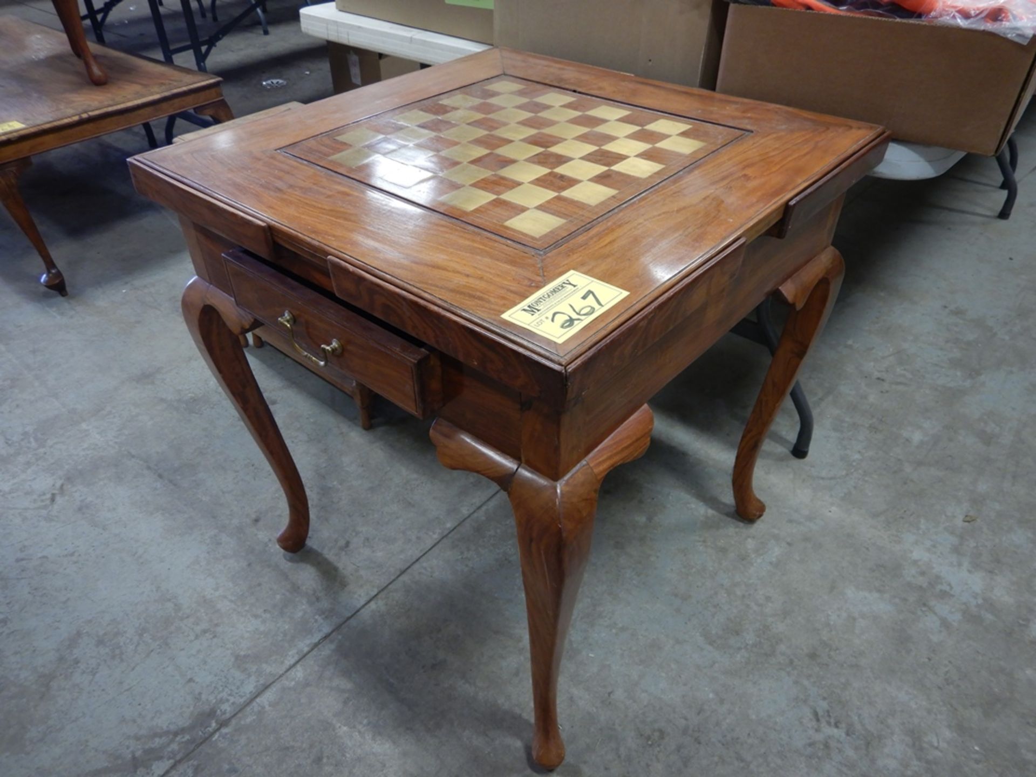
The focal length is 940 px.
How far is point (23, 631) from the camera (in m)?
1.53
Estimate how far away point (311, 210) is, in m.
1.09
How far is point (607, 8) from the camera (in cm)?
160.3
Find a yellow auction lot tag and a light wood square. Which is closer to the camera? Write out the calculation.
Yellow auction lot tag: pixel (565, 306), depth ≈ 92.7 cm
Light wood square: pixel (534, 223), depth ≈ 106.9 cm
Compare the depths: 92.7 < 106.9
Answer: yellow auction lot tag
